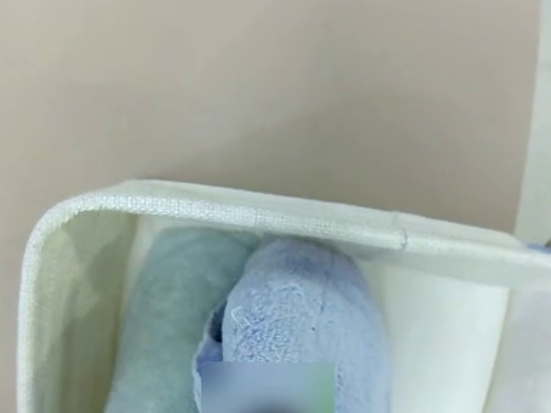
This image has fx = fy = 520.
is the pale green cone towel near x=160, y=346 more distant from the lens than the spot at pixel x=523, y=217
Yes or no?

no

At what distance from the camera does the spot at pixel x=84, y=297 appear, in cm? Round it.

24 cm

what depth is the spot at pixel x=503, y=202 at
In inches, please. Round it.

13 in

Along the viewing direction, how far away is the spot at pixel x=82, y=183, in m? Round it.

0.31 m

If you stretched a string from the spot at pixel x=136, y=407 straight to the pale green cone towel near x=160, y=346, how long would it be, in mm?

34 mm

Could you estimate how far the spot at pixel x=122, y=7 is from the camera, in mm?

305 mm

